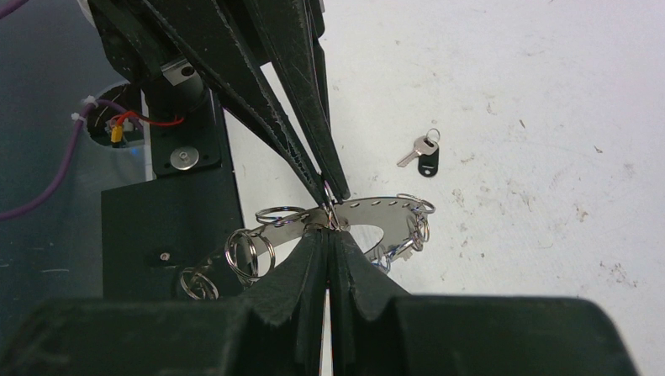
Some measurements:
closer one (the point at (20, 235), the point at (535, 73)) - the point at (20, 235)
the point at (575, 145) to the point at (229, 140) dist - 40.9 cm
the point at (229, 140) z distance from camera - 41.3 cm
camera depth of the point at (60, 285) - 33.0 cm
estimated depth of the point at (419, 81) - 46.8 cm
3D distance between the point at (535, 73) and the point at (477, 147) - 16.1 cm
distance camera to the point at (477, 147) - 42.5 cm
